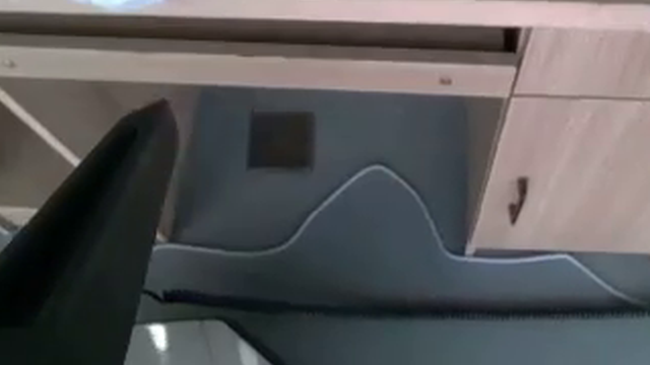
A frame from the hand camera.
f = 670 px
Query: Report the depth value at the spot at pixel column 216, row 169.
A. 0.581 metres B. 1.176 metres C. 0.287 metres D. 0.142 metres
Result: B
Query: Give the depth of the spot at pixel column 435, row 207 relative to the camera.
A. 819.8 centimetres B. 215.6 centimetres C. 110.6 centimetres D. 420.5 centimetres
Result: C
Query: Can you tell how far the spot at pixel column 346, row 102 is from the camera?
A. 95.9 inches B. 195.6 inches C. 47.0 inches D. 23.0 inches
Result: C
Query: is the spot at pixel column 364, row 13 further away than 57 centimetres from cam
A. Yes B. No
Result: B
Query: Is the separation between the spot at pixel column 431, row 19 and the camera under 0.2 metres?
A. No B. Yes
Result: A
